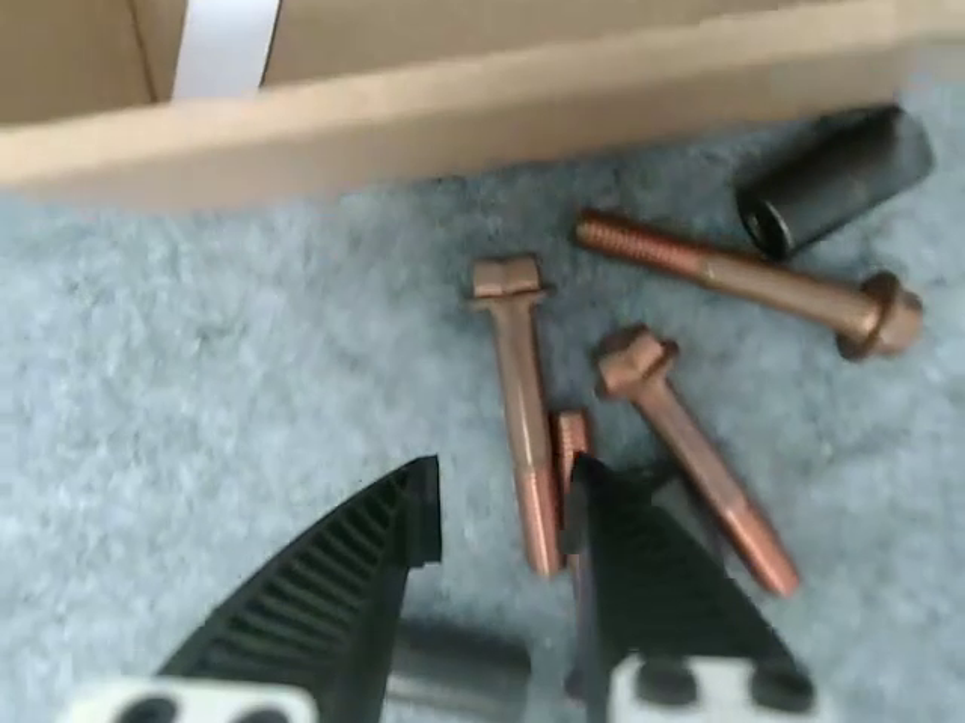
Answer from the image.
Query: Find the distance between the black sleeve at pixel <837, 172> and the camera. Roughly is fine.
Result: Approximately 14 centimetres.
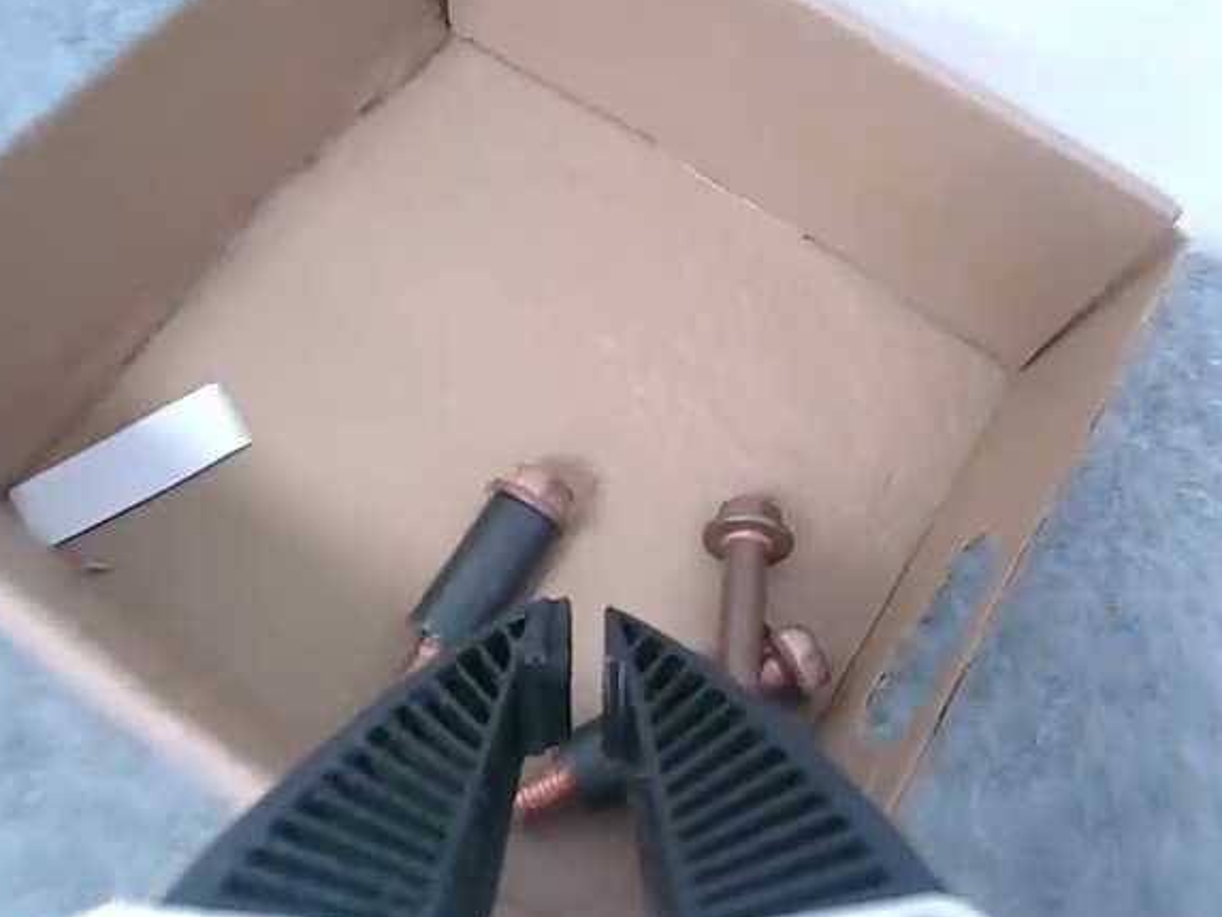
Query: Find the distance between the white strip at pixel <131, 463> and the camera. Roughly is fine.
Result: Approximately 22 centimetres.
